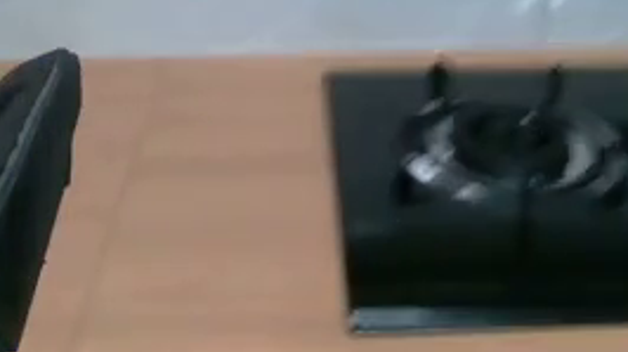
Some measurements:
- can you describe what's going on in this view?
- a black gas stove with a round burner sits on a light brown wooden-looking surface, with a pale wall behind it. a dark gripper part pokes in from the left edge. the picture is quite blurry and the space between the gripper and the stove is empty.
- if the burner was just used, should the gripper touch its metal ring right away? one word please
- no
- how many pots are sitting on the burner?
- there are no pots on the burner.
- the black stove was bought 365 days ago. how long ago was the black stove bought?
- 365 days ago
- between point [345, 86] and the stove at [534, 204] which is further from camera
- point [345, 86]
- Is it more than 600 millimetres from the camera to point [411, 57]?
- yes
